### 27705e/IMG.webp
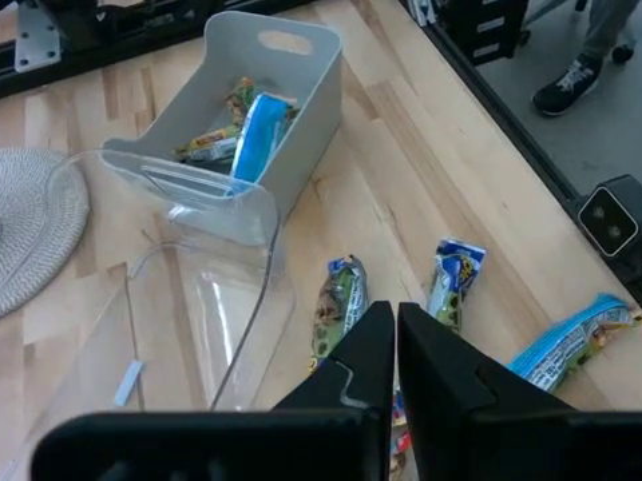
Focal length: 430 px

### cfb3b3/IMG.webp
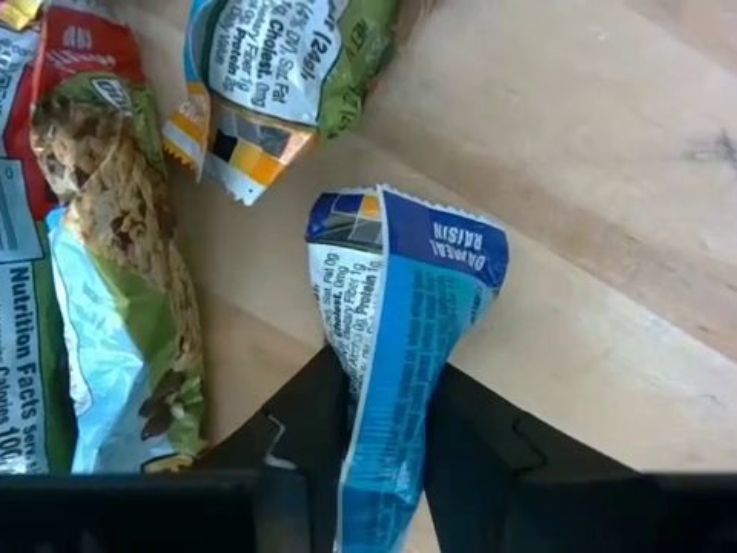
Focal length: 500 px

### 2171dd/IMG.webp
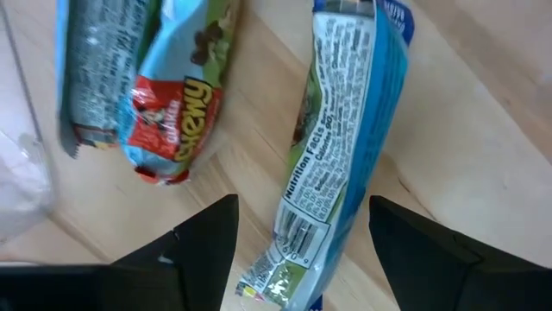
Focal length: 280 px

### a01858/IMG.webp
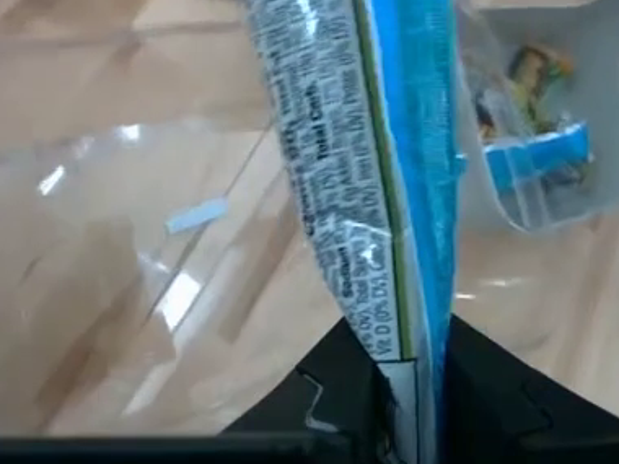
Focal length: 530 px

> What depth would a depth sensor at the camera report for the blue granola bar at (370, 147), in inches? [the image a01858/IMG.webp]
2.8 inches
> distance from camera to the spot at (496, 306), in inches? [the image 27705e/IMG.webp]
12.4 inches
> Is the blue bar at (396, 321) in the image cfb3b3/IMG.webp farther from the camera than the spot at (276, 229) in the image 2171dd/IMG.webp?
no
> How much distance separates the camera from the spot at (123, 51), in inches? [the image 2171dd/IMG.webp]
3.9 inches
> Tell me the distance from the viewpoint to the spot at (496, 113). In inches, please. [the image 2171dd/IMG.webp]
4.2 inches
